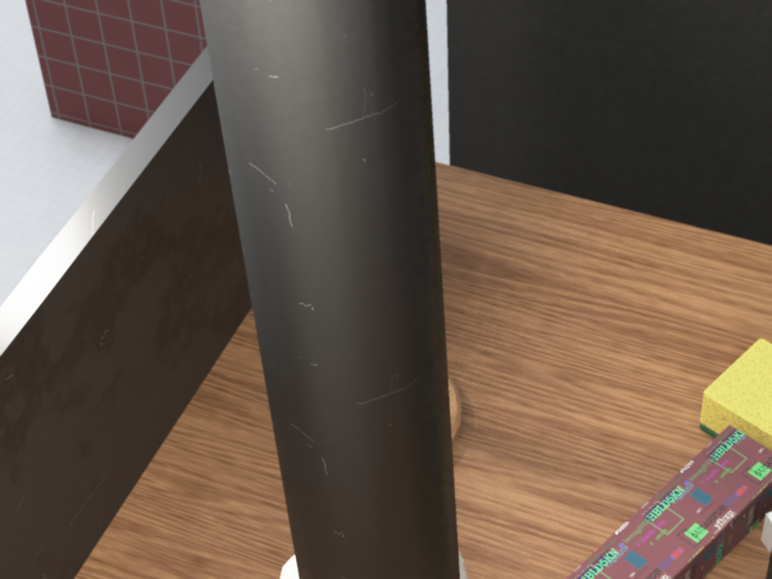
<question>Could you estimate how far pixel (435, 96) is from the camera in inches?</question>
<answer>Estimated at 108.4 in.</answer>
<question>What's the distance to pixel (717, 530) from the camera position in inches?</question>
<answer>Close to 43.6 in.</answer>
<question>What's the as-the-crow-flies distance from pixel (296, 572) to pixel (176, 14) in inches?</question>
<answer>That's roughly 63.5 in.</answer>
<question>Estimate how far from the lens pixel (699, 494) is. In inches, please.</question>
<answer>It's 44.4 in away.</answer>
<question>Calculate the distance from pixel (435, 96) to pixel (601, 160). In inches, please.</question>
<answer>43.2 in</answer>
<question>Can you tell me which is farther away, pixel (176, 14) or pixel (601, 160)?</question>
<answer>Farther: pixel (176, 14)</answer>
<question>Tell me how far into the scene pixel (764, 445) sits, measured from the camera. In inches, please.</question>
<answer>It's about 46.1 in away.</answer>
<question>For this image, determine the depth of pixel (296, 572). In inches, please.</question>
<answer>Looks like 38.7 in.</answer>
